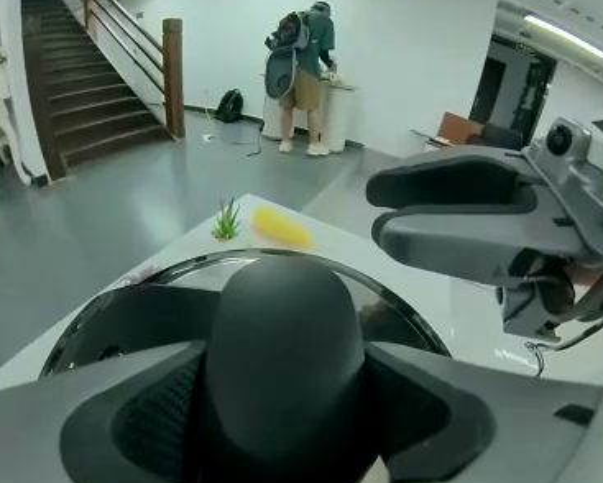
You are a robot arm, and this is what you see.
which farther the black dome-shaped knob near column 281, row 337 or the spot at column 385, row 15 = the spot at column 385, row 15
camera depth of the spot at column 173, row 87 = 2.11 metres
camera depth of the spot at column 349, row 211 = 2.04 metres
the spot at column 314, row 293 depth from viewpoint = 0.11 metres
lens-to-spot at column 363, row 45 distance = 2.30 metres
